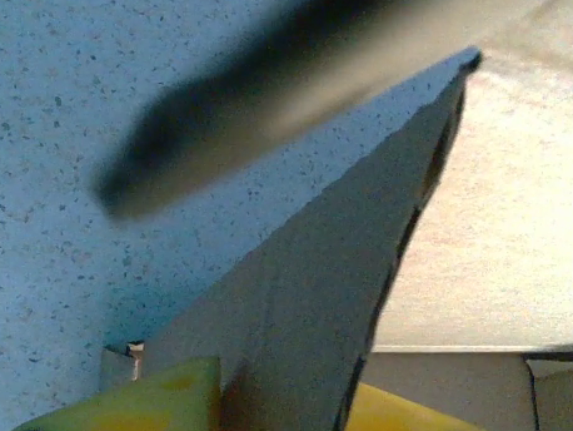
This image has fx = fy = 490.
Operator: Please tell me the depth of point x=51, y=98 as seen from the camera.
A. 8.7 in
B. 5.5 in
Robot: A
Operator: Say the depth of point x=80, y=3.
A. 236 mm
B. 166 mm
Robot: A
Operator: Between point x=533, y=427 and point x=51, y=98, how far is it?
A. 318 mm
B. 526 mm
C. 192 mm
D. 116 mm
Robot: A
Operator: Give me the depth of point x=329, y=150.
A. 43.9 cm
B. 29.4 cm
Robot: B
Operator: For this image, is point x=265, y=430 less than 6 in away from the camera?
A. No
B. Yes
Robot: B
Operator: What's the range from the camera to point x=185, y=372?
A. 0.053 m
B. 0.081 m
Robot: B
